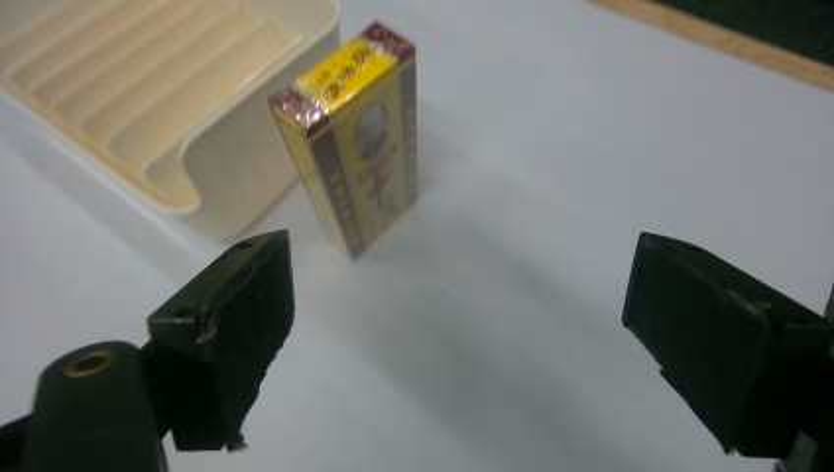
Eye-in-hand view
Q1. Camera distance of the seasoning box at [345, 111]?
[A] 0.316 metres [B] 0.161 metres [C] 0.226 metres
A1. B

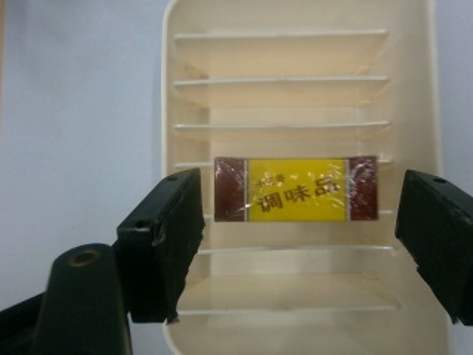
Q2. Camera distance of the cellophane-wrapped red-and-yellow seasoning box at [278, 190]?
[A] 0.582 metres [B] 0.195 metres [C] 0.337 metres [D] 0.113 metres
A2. D

